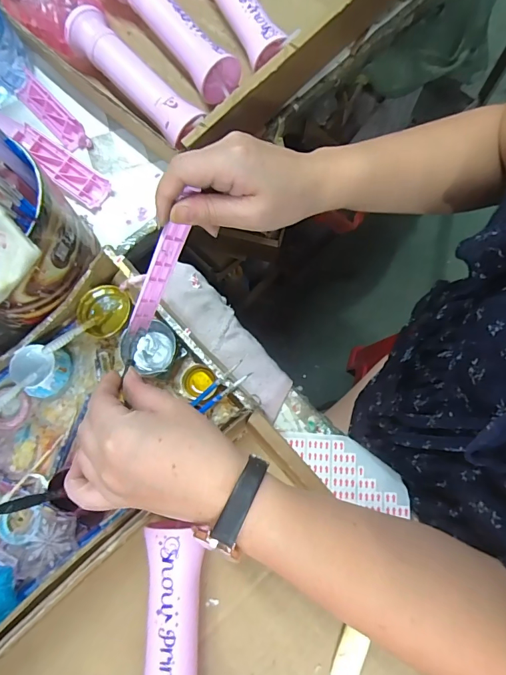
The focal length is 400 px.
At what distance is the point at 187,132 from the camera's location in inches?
14.98

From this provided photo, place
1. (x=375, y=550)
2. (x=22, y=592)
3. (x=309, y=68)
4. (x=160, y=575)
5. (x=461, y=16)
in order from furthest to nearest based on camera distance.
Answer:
(x=461, y=16) → (x=309, y=68) → (x=22, y=592) → (x=160, y=575) → (x=375, y=550)

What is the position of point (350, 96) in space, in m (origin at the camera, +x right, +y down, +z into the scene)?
(0.204, -0.505, 0.847)

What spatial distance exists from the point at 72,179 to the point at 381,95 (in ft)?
2.588

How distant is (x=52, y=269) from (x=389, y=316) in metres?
0.957

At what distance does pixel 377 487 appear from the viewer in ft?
1.133

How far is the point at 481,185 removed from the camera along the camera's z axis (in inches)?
13.01

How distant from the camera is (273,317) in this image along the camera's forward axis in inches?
43.41

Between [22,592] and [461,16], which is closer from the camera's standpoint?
[22,592]

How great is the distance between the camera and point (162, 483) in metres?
0.230

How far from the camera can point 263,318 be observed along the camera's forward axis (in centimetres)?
109.7

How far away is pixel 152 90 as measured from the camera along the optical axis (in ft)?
1.314

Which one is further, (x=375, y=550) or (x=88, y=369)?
(x=88, y=369)

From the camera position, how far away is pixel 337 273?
1127 mm

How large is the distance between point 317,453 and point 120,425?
189 mm

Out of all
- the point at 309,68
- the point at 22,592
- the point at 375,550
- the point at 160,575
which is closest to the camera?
the point at 375,550

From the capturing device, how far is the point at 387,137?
32.5cm

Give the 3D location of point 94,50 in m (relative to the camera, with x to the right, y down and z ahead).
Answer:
(-0.162, -0.293, 0.414)

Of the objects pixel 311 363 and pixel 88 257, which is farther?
pixel 311 363

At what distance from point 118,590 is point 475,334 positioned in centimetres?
33.8

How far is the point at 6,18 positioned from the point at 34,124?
0.104 m

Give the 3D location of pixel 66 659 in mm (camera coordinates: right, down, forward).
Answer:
(-146, 253, 318)

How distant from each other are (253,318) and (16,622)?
857 mm
